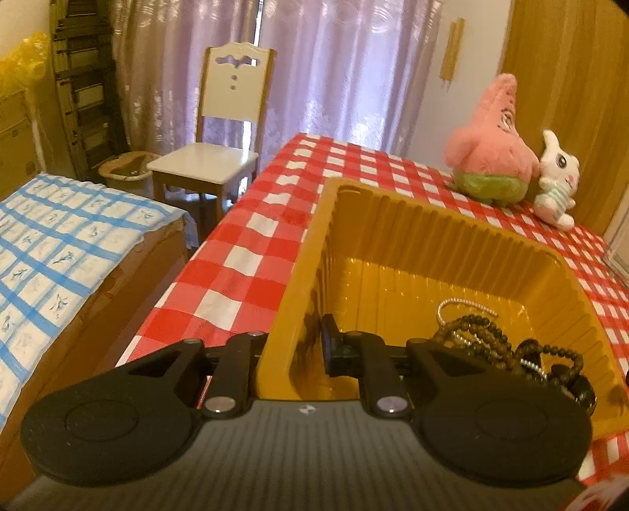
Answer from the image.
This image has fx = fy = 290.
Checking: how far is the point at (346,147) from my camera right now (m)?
approximately 0.527 metres
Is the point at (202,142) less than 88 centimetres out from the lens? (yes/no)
no
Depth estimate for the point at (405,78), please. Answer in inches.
approximately 45.5 inches
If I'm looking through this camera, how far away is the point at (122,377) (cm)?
approximately 6.3 centimetres
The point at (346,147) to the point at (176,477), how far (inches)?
approximately 21.7 inches
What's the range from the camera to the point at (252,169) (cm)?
approximately 138.7 centimetres
